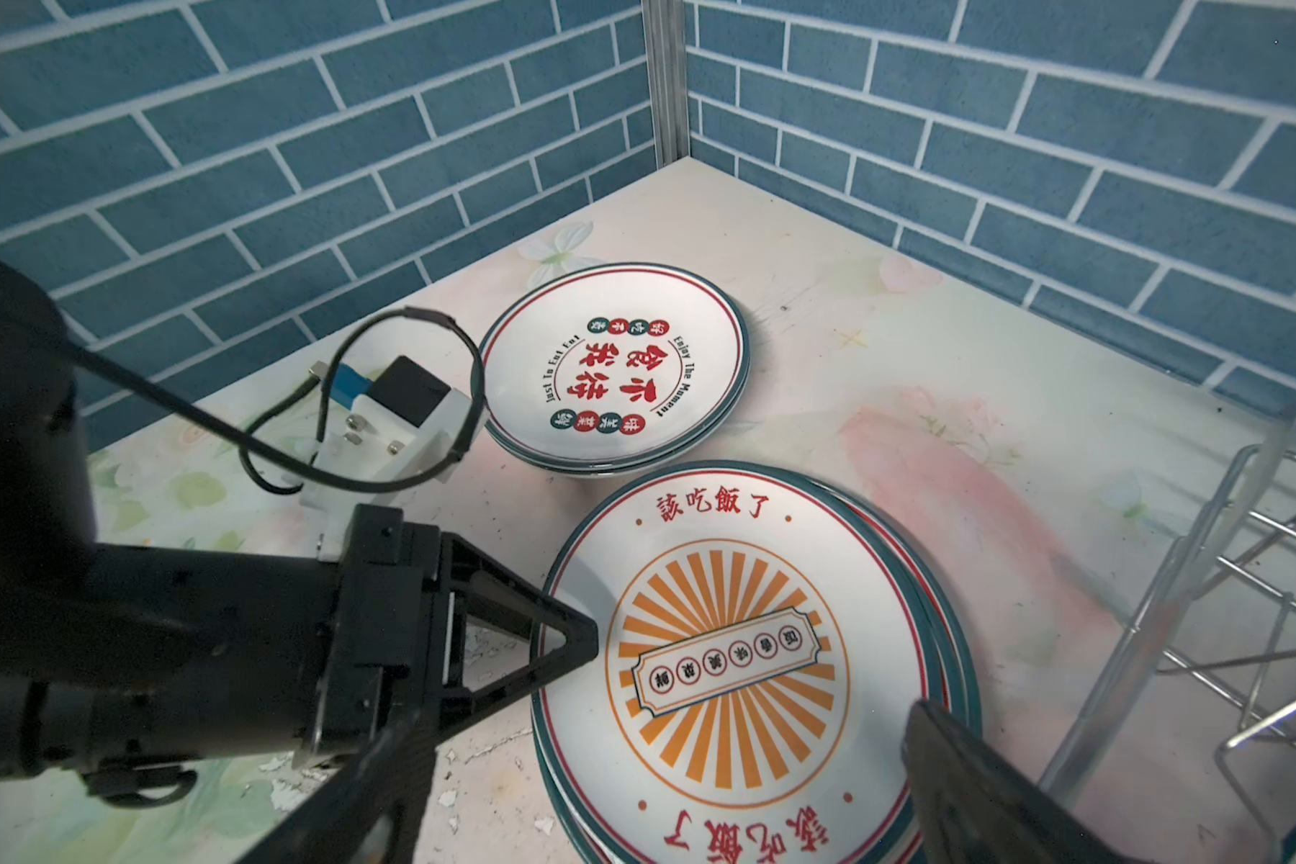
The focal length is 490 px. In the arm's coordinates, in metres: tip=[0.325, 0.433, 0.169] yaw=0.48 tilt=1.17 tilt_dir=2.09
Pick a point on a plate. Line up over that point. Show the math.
Plate: at (618, 352)
Where the gripper would land: (688, 815)
Error right in the image ≈ -0.042 m
Error up in the image ≈ 0.279 m
Image right, in the arm's axes = (cos(yaw), sin(yaw)) = (cos(0.48), sin(0.48)) = (0.887, 0.462)
Image up, in the arm's axes = (-sin(yaw), cos(yaw)) = (-0.462, 0.887)
Move = error right × image right + error up × image up = -0.042 × (0.887, 0.462) + 0.279 × (-0.462, 0.887) = (-0.166, 0.228) m
Target = tip + move = (0.325, 0.433) + (-0.166, 0.228) = (0.159, 0.661) m
Length of the move = √((-0.166)² + 0.228²) = 0.282 m
Lined up before the move (within 0.02 m)? 0.282 ≥ 0.02, so no
